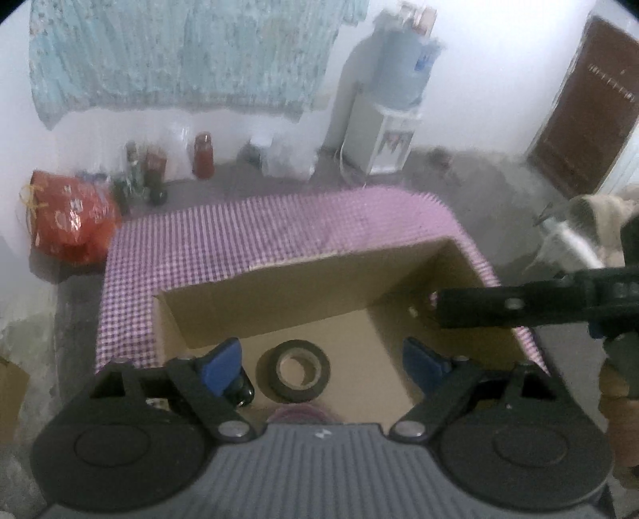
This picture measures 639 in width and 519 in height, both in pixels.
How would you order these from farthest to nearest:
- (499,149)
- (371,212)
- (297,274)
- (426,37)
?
1. (499,149)
2. (426,37)
3. (371,212)
4. (297,274)

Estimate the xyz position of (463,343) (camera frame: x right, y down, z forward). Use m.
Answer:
(0.173, 0.088, 0.328)

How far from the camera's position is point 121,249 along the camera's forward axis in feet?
1.19

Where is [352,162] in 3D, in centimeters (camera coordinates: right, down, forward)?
(16.4, -58.3, 151.3)

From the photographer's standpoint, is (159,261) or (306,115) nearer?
(159,261)

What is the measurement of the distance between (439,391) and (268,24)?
1329 millimetres

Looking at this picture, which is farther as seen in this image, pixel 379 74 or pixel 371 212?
pixel 379 74

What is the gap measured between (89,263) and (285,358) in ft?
2.90

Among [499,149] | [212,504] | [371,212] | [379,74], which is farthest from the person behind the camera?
[499,149]

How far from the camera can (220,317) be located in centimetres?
28.1

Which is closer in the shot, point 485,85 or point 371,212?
point 371,212

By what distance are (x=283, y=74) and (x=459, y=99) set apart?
3.721 feet

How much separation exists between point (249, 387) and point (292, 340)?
71 millimetres

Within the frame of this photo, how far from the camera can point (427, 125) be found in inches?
63.36

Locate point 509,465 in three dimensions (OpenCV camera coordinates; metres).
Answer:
(0.039, 0.040, 0.043)

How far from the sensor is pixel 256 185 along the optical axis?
126.1 cm

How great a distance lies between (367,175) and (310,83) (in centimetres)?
55.4

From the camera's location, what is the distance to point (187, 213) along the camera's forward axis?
43.2 cm

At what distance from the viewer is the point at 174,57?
2.733 feet

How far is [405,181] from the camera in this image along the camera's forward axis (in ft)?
4.97

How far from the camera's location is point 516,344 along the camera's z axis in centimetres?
26.3

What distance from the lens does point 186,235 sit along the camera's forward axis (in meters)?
0.40

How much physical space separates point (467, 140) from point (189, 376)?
7.485ft
